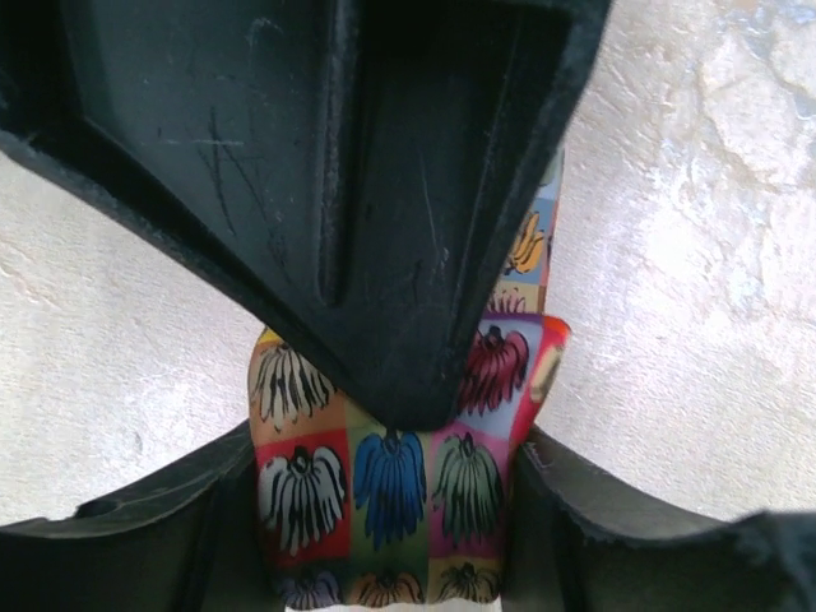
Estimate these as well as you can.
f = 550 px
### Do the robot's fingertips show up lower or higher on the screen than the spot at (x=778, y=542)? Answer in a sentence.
The robot's fingertips are higher in the photo.

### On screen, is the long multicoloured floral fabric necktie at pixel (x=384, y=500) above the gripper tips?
No.

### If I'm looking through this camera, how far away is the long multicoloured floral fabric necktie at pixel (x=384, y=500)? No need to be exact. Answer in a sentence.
It's 99 mm away.

